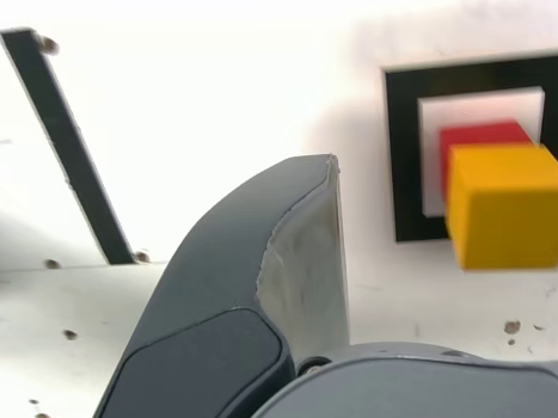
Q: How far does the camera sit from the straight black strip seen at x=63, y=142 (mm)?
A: Its depth is about 263mm.
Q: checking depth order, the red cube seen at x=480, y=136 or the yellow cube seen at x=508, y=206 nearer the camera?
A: The yellow cube, by the look of it.
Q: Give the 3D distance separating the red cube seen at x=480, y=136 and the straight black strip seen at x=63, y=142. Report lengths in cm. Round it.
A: Somewhere around 23cm.
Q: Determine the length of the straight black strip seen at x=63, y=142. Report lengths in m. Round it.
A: around 0.15m
